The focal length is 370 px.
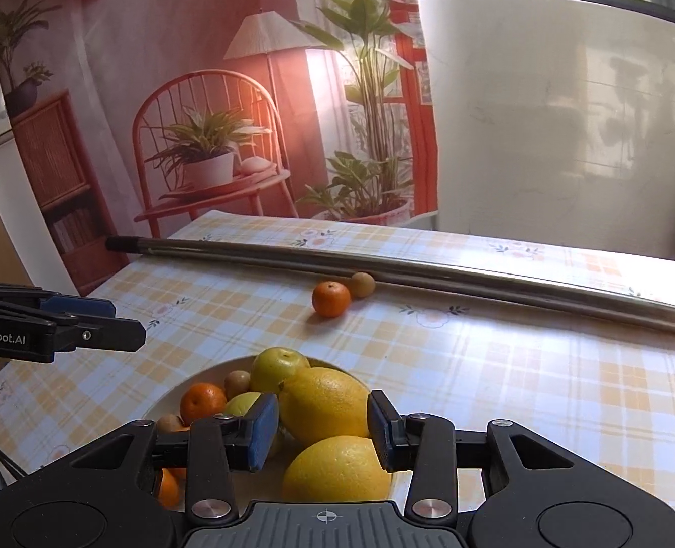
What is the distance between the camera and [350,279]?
0.390 meters

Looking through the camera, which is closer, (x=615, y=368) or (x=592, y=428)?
(x=592, y=428)

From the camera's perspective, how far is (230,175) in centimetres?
99.1

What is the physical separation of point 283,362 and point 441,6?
52.69 inches

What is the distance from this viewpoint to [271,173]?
1.035 meters

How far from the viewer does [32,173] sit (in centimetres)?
75.9

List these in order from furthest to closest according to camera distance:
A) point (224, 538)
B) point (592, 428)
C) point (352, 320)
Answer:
point (352, 320) → point (592, 428) → point (224, 538)

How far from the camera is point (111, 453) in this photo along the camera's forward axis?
2.68 inches

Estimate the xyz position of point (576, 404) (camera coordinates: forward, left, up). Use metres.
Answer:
(0.230, -0.183, -0.094)

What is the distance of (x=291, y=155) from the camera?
1035 mm

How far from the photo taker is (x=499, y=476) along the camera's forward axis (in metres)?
0.065

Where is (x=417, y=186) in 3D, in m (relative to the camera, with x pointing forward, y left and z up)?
(1.204, -0.265, 0.291)

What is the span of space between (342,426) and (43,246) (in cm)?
114.1

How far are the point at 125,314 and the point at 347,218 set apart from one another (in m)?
0.832

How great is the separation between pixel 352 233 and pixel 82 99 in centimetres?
82.7

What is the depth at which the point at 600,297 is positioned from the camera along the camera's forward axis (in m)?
0.293

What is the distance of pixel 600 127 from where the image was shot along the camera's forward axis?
1005mm

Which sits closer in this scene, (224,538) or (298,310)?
(224,538)

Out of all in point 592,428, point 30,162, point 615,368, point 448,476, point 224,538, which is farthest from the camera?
point 30,162

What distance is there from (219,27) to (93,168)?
0.506 m

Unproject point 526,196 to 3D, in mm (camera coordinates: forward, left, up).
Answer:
(1271, -713, 306)

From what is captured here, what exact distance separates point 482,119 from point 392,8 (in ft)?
1.684

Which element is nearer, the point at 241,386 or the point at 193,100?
the point at 241,386
